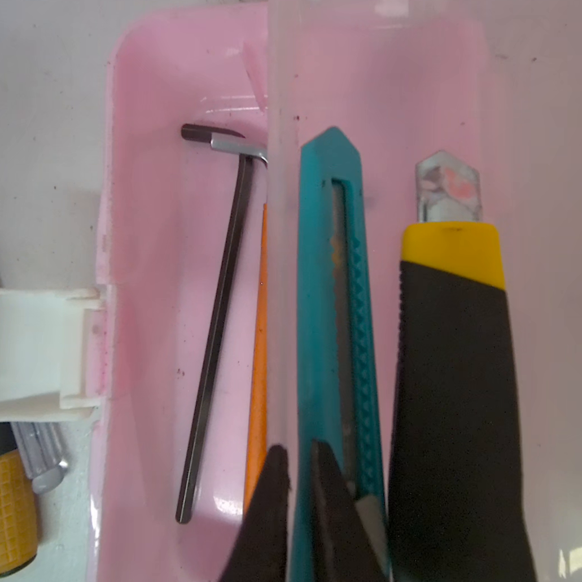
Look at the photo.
Reading the objects left to right like words in a sentence, does the hex key at (218, 322) come before or after the teal knife at (340, 262)?
A. after
B. before
Answer:
B. before
If the teal knife at (340, 262) and the hex key at (218, 322) were both pushed leftward across the camera's view, which of the hex key at (218, 322) or the teal knife at (340, 262) would be in the lead?
A. the hex key
B. the teal knife
Answer:
A. the hex key
If this photo were flipped upside down, would the yellow-black knife at (453, 351) appear below the teal knife at (340, 262)?
A. no
B. yes
Answer:
A. no
To separate the yellow-black knife at (453, 351) from the gripper, is it good advice to move the yellow-black knife at (453, 351) toward the camera image's right?
A. yes
B. no
Answer:
A. yes
